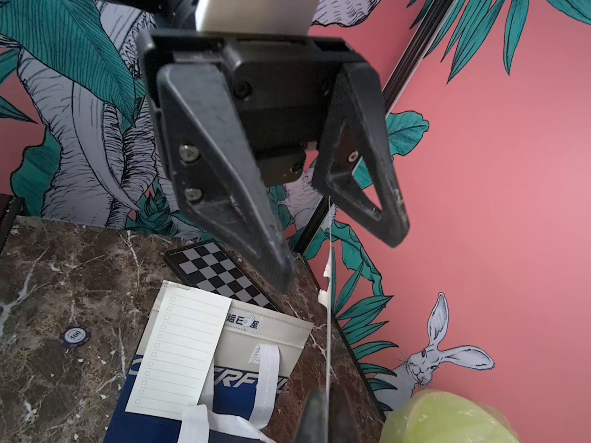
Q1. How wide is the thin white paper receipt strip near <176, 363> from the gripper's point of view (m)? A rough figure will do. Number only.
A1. 0.07

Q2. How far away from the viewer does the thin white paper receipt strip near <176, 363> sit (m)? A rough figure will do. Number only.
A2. 0.33

